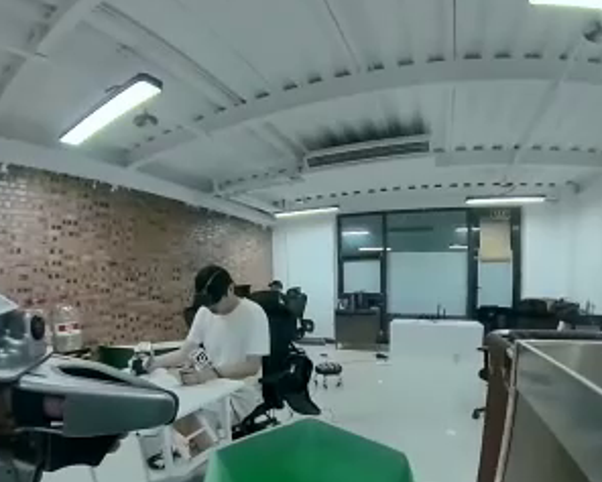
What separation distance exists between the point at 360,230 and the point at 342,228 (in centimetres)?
32.7

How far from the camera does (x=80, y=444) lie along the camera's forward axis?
0.168m

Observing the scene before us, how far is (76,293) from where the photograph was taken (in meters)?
2.814

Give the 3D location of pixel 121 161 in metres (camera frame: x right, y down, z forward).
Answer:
(-2.118, -1.030, 3.523)

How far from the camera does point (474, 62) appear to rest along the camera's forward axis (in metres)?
2.118

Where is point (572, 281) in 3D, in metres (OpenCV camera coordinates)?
(4.231, 0.369, 3.845)

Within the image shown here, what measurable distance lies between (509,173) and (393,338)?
3.094m

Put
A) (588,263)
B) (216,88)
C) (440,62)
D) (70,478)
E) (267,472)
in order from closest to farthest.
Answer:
(267,472) < (70,478) < (440,62) < (216,88) < (588,263)

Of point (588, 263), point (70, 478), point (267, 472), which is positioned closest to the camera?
point (267, 472)

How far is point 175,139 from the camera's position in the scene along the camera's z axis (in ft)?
10.770

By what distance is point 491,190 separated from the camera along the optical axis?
180.97 inches

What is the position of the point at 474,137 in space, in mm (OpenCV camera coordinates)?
(1997, -1313, 3413)

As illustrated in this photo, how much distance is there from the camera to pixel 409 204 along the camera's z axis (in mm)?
4982

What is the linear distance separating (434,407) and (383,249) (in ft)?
9.665

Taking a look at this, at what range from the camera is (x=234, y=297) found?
68.95 inches

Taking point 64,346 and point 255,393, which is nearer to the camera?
point 255,393

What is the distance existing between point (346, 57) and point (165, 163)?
2681mm

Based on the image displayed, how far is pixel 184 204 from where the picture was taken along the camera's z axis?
14.611ft

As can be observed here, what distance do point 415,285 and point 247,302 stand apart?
3772mm

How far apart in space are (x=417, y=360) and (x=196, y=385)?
394.7cm

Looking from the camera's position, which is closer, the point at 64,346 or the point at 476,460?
the point at 476,460

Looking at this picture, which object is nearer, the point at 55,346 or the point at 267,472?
the point at 267,472

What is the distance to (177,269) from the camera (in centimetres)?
419.3
